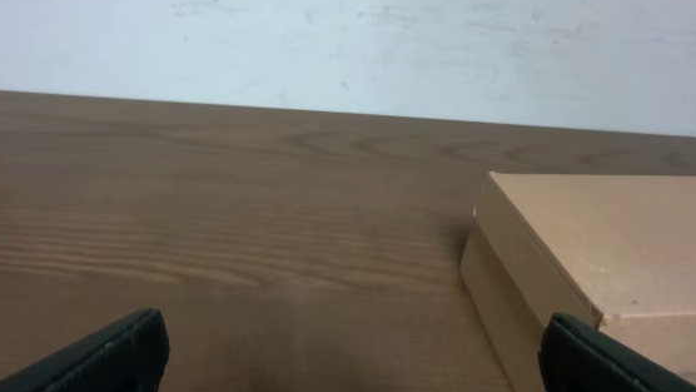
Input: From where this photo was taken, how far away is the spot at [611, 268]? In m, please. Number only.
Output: 0.212
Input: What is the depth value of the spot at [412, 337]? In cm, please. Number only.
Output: 29.3
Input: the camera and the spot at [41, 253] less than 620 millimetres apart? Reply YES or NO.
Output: YES
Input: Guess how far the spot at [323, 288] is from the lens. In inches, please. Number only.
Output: 12.7
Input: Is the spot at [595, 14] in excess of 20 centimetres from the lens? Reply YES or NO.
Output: YES
